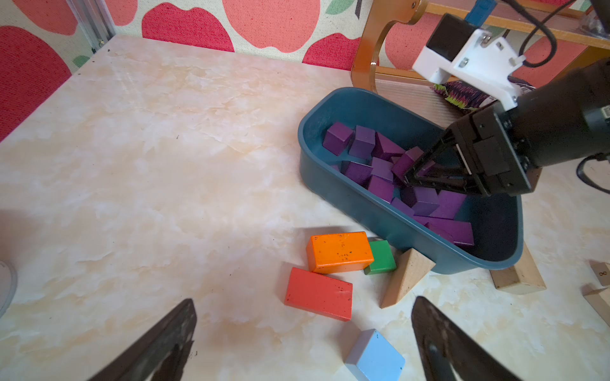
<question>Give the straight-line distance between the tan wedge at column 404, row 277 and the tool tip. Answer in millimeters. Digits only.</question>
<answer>146</answer>
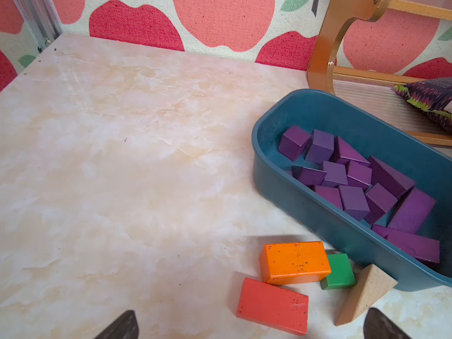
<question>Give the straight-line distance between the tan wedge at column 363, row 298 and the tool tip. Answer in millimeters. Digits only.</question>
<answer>145</answer>
